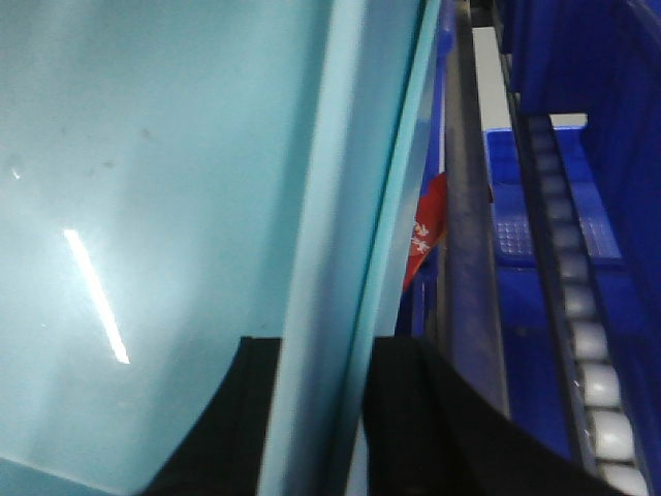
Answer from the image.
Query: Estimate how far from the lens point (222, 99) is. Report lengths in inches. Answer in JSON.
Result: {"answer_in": 8.4}
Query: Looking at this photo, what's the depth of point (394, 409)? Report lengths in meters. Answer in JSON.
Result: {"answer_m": 0.089}
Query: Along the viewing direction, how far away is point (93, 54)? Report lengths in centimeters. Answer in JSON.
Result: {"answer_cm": 21.5}
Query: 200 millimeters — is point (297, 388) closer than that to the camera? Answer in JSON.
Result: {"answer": true}
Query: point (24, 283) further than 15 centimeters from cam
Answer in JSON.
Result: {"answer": true}
